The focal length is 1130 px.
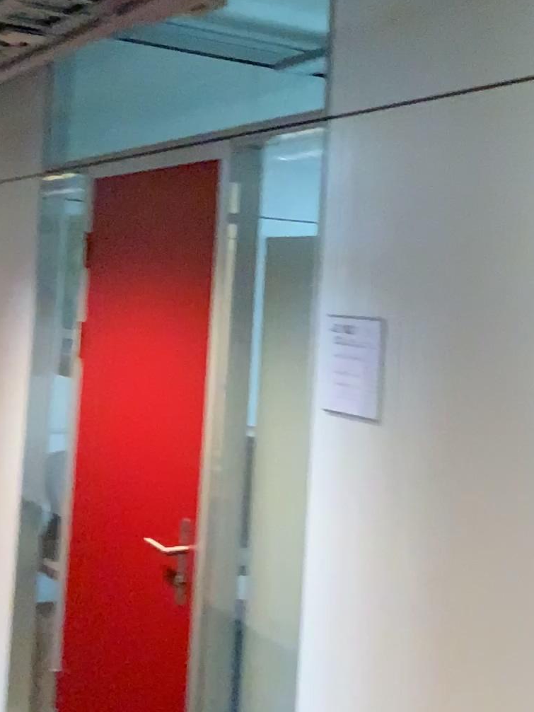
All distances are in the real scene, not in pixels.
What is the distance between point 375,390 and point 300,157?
768 mm

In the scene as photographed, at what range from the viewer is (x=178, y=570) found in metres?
3.06

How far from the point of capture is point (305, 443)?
106 inches

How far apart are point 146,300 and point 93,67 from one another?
1.12m

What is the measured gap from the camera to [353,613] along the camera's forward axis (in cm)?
240

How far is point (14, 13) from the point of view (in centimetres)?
244

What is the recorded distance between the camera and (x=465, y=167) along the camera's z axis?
2.08m

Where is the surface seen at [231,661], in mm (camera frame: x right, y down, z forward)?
(-86, 769, 3000)

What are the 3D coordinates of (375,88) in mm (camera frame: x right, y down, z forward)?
(228, -567, 2342)

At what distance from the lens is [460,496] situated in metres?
2.08

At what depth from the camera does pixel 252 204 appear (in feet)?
9.62

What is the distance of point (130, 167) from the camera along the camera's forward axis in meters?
3.41

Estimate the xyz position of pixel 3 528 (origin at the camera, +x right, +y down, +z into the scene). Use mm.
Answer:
(-1005, 651, 4524)

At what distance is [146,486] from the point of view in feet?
10.8
